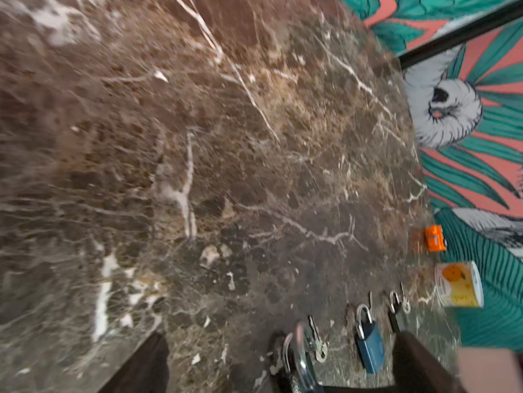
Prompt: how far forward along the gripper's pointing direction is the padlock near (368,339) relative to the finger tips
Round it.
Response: Roughly 16 cm

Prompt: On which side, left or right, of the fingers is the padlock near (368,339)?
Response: Right

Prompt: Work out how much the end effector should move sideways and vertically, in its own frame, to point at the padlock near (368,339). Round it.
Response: 10 cm to the right, then 21 cm down

